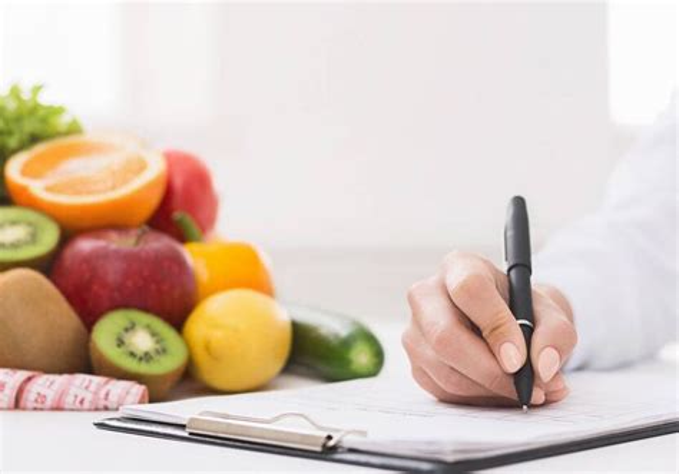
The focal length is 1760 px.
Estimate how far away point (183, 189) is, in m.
1.027
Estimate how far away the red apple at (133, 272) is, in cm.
92.6
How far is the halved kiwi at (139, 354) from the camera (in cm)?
90.0
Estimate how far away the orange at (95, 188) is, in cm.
98.8
